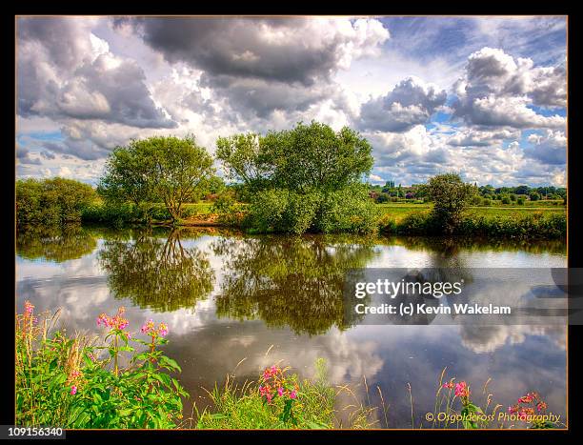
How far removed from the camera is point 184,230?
23.5m

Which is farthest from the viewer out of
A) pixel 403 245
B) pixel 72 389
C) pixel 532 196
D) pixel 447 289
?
pixel 403 245

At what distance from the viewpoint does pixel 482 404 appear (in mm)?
4914

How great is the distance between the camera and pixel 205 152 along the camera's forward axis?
20.1 metres

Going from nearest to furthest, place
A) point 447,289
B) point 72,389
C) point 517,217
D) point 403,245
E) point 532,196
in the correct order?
point 72,389 → point 532,196 → point 447,289 → point 517,217 → point 403,245

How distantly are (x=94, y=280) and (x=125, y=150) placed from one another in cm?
743

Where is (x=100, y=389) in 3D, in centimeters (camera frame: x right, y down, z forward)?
(-163, 142, 296)

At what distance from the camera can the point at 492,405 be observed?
489 centimetres

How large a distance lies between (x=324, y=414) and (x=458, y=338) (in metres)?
3.28

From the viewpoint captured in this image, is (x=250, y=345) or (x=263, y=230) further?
(x=263, y=230)

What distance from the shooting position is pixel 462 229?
15859 mm

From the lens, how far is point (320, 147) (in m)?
17.7

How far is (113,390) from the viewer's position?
346cm

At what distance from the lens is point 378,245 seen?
1606 centimetres

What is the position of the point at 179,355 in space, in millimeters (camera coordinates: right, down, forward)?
(-1881, 2241, 5836)

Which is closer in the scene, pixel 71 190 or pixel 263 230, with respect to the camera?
pixel 71 190

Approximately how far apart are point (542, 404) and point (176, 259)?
1258 centimetres

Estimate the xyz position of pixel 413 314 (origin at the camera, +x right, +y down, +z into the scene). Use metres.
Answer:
(2.50, 1.89, 7.09)

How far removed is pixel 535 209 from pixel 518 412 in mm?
8442

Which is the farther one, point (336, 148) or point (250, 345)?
point (336, 148)

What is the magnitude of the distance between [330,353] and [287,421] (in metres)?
2.90

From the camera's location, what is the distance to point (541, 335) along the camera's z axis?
20.6 ft

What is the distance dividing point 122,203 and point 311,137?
10846 millimetres
